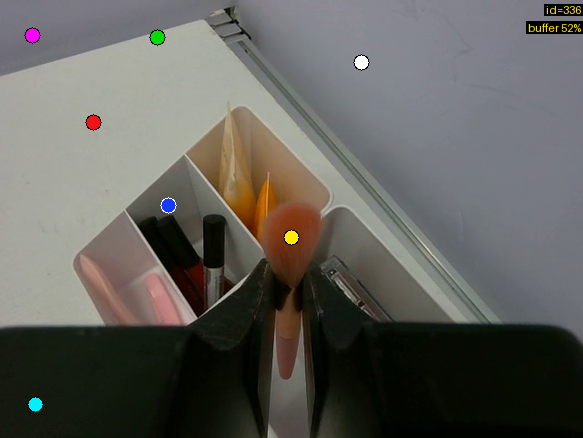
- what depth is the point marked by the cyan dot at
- The depth is 3.0 centimetres.
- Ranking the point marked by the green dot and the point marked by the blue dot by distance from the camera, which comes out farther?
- The point marked by the green dot, I'd say.
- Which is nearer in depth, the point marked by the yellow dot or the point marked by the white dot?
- The point marked by the yellow dot is nearer the lens.
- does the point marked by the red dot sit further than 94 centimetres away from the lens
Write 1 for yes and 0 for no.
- 0
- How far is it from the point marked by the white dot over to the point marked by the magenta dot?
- My estimate is 39.5 centimetres.
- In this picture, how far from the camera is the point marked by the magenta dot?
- 43.0 centimetres from the camera.
